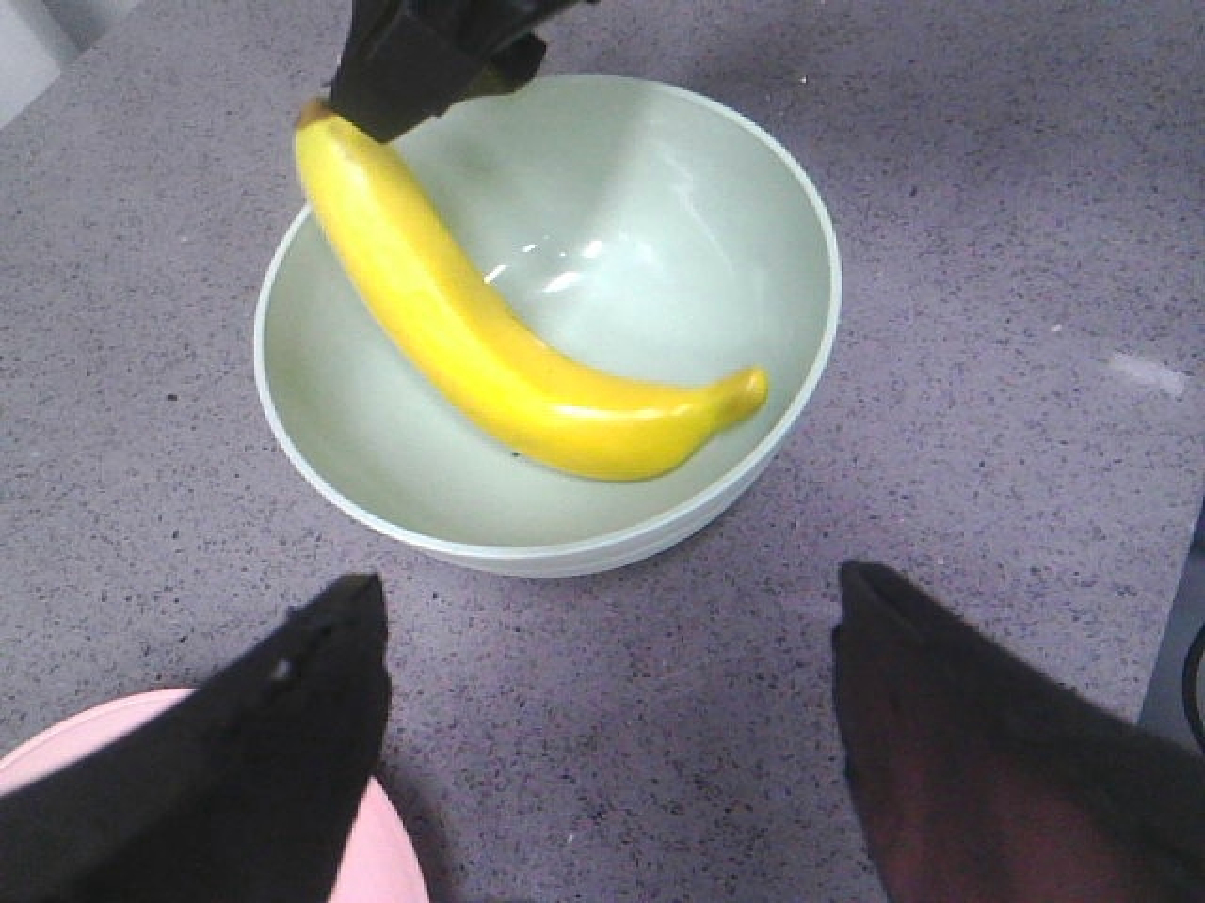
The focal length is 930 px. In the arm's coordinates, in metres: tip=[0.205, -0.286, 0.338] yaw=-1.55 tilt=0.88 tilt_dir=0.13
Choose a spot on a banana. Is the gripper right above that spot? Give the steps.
Banana: pixel (588, 422)
Going straight down, the gripper lands at: (657, 841)
Gap right in the image ≈ -0.020 m
Gap up in the image ≈ 0.125 m
Image right, in the arm's axes = (cos(yaw), sin(yaw)) = (cos(-1.55), sin(-1.55)) = (0.021, -1.000)
Image up, in the arm's axes = (-sin(yaw), cos(yaw)) = (1.000, 0.021)
Move = gap right * image right + gap up * image up = -0.020 * (0.021, -1.000) + 0.125 * (1.000, 0.021) = (0.125, 0.023) m
Target = tip + move = (0.205, -0.286) + (0.125, 0.023) = (0.330, -0.263) m
Distance to move = sqrt(0.125^2 + 0.023^2) = 0.127 m
Lined up (within 0.02 m)? 0.127 >= 0.02, so no
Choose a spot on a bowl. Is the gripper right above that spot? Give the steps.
Bowl: pixel (642, 224)
Going straight down, the gripper lands at: (657, 841)
Gap right in the image ≈ -0.002 m
Gap up in the image ≈ 0.231 m
Image right, in the arm's axes = (cos(yaw), sin(yaw)) = (cos(-1.55), sin(-1.55)) = (0.021, -1.000)
Image up, in the arm's axes = (-sin(yaw), cos(yaw)) = (1.000, 0.021)
Move = gap right * image right + gap up * image up = -0.002 * (0.021, -1.000) + 0.231 * (1.000, 0.021) = (0.231, 0.007) m
Target = tip + move = (0.205, -0.286) + (0.231, 0.007) = (0.436, -0.279) m
Distance to move = sqrt(0.231^2 + 0.007^2) = 0.231 m
Lined up (within 0.02 m)? 0.231 >= 0.02, so no
